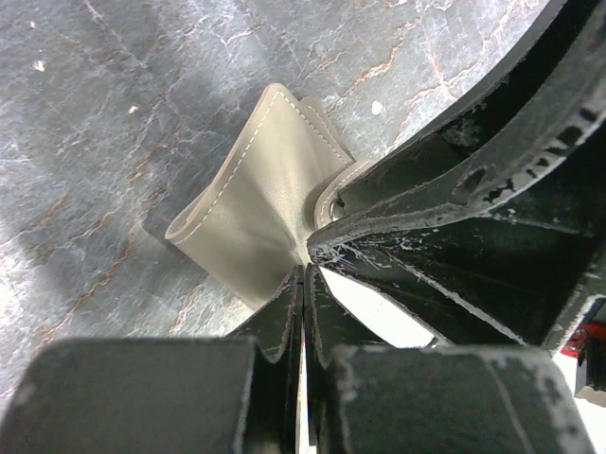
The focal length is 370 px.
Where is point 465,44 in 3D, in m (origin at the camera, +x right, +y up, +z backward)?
(0.093, 0.109, -0.219)

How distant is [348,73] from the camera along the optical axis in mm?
171

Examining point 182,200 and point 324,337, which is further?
point 182,200

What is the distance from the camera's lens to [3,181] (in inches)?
4.09

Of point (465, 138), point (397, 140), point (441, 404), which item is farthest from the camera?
point (397, 140)

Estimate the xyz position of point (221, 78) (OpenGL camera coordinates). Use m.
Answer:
(-0.032, 0.055, -0.136)

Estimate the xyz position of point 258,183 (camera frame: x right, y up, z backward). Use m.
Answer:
(-0.017, 0.015, -0.129)

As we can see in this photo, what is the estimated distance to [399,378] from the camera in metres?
0.032

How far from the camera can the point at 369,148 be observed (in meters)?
0.185

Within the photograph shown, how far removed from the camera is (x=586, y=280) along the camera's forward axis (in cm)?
6.7

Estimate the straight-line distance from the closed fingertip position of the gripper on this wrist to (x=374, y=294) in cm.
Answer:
6.7

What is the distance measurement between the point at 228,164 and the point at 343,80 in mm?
79

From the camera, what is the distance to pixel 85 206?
117 mm

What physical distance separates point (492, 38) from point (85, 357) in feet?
0.913

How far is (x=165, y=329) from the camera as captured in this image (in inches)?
5.39

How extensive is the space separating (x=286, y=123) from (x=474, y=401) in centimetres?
11.6

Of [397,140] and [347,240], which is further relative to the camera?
[397,140]

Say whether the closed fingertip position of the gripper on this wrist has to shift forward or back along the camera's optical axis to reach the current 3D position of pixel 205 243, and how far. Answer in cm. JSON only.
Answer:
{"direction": "back", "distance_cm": 2.6}

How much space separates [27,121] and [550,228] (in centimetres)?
13.7

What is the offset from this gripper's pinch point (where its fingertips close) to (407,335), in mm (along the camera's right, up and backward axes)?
(62, -46, -76)

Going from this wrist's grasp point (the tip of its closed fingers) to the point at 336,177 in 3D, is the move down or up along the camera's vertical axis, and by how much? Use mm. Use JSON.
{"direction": "up", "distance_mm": 40}

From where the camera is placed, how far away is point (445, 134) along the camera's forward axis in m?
0.109

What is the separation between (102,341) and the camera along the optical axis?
34mm

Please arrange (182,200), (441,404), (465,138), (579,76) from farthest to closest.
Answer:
1. (182,200)
2. (465,138)
3. (579,76)
4. (441,404)

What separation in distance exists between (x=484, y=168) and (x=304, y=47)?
0.112m

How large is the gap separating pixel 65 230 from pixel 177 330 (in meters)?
0.053

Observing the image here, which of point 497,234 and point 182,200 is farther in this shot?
point 182,200
